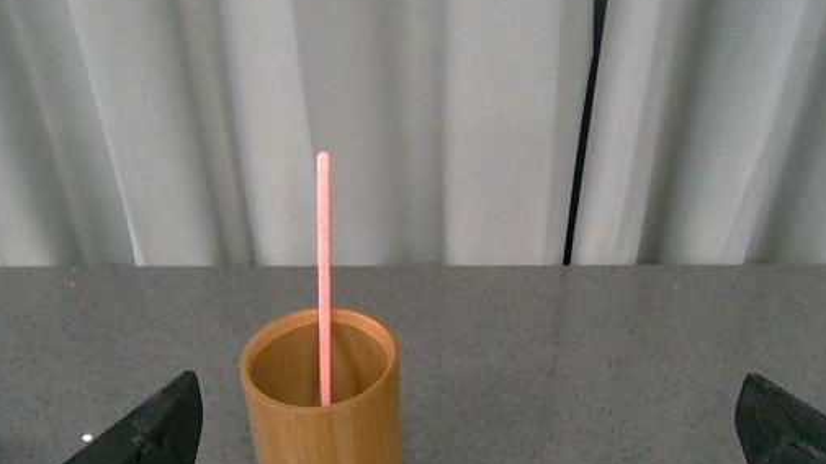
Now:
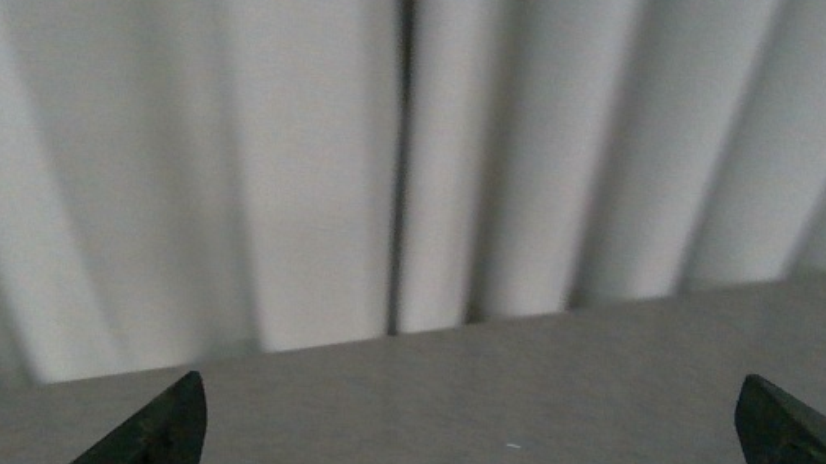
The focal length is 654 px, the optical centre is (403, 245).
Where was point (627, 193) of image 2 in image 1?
[823, 144]
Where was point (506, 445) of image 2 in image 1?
[671, 358]
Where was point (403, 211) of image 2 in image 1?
[585, 141]
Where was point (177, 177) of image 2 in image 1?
[390, 92]
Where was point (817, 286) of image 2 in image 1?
out of view
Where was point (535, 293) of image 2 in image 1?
[715, 239]
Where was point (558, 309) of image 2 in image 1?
[739, 261]
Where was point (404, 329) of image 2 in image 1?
[578, 261]
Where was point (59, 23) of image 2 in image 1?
out of view
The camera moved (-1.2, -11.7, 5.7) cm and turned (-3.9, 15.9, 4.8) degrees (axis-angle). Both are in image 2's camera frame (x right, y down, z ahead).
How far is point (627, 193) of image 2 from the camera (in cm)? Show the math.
In image 1: (823, 144)
Lens distortion: small
With the camera's turn undone = (823, 144) rotated by (3.9, -15.9, -4.8) degrees = (594, 89)
Shift in y = 89 - 193 = -104 px
Pixels from centre = 89 - 245 = -156 px
Depth = (focal length * move down - pixels from centre * move ahead) / shift = (654 * (-11.7) - (-156) * 5.7) / (-104) = (-7651.8 - (-889.2)) / (-104) = -6762.6 / (-104) = 65.0 cm
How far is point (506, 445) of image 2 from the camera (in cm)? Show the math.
In image 1: (671, 358)
Lens distortion: small
With the camera's turn undone = (671, 358) rotated by (3.9, -15.9, -4.8) degrees = (481, 292)
Shift in y = 292 - 445 = -153 px
Pixels from centre = 292 - 245 = 47 px
Depth = (focal length * move down - pixels from centre * move ahead) / shift = (654 * (-11.7) - 47 * 5.7) / (-153) = (-7651.8 - 267.9) / (-153) = -7919.7 / (-153) = 51.8 cm
